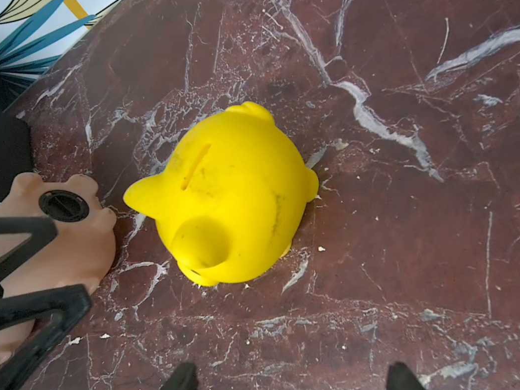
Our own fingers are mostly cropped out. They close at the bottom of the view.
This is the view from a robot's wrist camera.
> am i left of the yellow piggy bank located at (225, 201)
nope
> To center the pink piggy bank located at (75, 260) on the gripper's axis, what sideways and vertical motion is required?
20.6 centimeters to the left, 11.4 centimeters down
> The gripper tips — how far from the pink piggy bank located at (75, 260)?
30.6 centimeters
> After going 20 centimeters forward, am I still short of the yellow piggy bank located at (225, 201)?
nope
